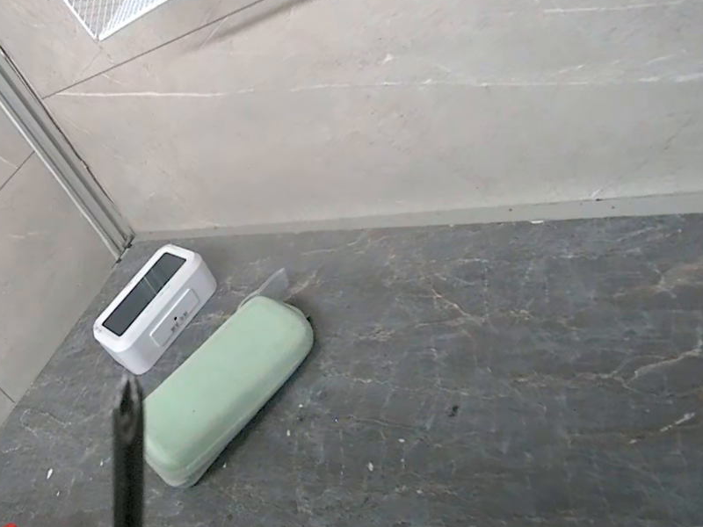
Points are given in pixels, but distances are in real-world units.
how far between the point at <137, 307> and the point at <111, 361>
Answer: 0.09 m
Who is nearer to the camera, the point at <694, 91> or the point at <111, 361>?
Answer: the point at <694, 91>
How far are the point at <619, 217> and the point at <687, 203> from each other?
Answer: 0.04 m
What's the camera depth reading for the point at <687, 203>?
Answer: 0.49 m
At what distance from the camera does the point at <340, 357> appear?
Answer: 0.51 m
